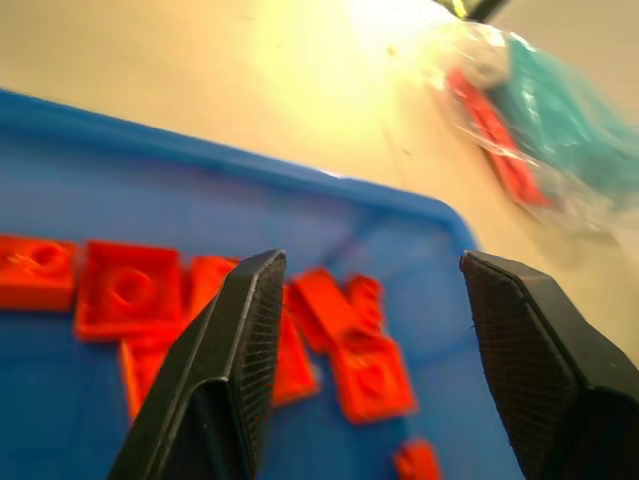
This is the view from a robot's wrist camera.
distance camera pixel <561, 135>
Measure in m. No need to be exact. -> Estimated at 0.38 meters.
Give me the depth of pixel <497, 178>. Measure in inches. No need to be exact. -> 15 inches, roughly.
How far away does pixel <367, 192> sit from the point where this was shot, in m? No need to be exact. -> Maybe 0.17 meters.
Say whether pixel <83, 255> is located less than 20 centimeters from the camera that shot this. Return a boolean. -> true
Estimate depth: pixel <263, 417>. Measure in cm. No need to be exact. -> Maybe 7 centimeters.
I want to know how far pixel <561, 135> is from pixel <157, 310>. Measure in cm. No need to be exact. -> Looks like 41 centimeters.
